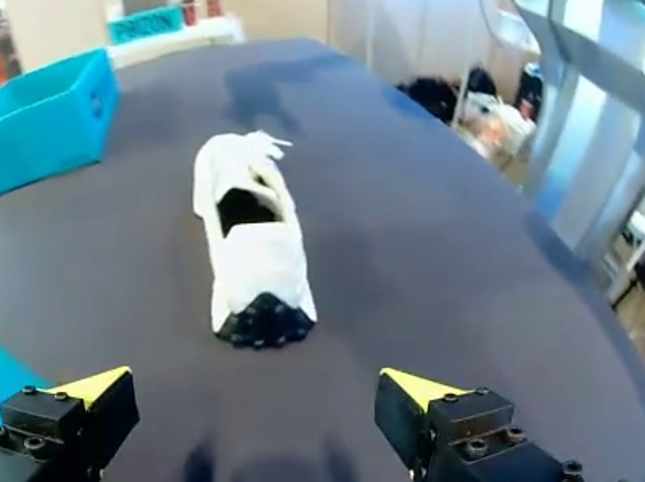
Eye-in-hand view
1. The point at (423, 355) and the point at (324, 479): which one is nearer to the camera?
Should be the point at (324, 479).
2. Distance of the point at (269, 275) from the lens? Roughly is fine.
Its depth is about 9 inches.
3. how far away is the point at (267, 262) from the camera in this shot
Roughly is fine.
Maybe 9 inches.
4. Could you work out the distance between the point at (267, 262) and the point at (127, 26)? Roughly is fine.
Roughly 73 inches in a straight line.
